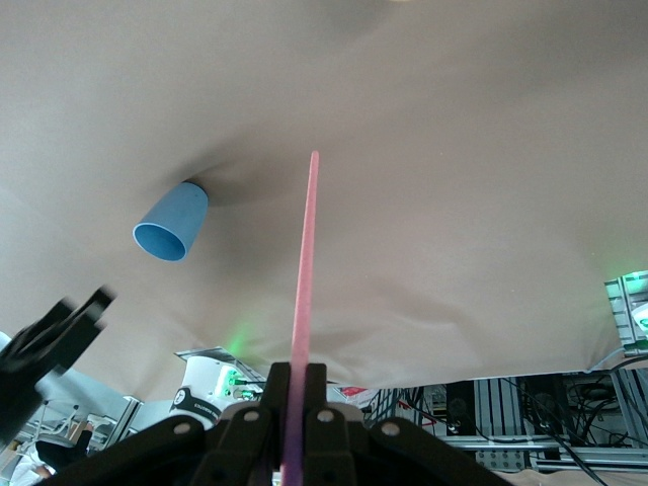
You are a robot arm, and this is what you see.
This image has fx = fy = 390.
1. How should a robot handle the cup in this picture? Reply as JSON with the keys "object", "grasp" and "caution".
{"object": "cup", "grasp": "free the gripper first, then close the fingers gently across the cup's outer sides", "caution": "it is lying on its side and could roll, so approach slowly and avoid squeezing hard"}
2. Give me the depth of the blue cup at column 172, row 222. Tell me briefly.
0.53 meters from the camera.
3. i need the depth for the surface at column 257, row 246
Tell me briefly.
Around 0.67 meters.
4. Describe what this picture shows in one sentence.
A black gripper with a long pink stick between its fingers is over a pale surface where a blue cup lies on its side, with robot equipment, metal frames and cables in the background.
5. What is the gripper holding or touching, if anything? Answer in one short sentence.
It is holding a long, thin pink stick.
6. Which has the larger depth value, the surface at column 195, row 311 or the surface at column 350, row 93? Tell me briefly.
It's the surface at column 195, row 311.
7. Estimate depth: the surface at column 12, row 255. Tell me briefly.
0.87 meters or so.
